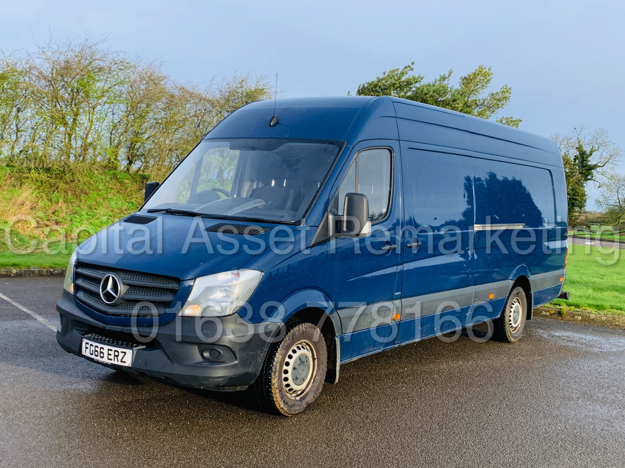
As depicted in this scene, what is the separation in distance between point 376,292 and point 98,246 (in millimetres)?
2409

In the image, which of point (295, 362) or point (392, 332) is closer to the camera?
point (295, 362)

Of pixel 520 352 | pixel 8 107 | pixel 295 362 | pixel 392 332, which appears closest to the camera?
pixel 295 362

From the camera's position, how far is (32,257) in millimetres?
13375

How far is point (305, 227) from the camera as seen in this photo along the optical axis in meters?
4.76

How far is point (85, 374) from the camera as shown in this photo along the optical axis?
5.41m

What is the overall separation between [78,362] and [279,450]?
2.62 m

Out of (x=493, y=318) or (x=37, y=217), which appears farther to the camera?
(x=37, y=217)

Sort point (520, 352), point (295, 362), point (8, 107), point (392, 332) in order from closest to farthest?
point (295, 362), point (392, 332), point (520, 352), point (8, 107)

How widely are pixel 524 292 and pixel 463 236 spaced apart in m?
2.18

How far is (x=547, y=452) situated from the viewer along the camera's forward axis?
4.33 metres

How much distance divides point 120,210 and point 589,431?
17294 millimetres

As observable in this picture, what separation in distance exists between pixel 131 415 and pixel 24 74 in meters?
15.7

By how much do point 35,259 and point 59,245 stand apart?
310 cm

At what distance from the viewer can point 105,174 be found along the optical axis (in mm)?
19844

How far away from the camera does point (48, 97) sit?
17.6 metres

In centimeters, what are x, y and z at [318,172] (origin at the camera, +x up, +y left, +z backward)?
(52, -5, -508)

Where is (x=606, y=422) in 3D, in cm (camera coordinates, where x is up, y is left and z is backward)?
(-158, -245, -504)

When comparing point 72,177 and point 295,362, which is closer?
point 295,362

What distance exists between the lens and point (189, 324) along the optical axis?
4.20 metres

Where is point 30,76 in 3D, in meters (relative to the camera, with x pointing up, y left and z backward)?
(4.57, 8.15, -17.45)

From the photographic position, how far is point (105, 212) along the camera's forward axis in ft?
63.6

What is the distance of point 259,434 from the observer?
4383 millimetres
